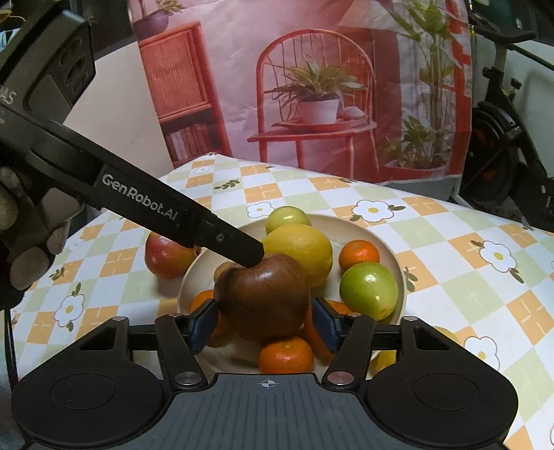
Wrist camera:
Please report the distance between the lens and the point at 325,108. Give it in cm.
I'd estimate 77.0 cm.
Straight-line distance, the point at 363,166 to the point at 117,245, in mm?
I'd say 869 mm.
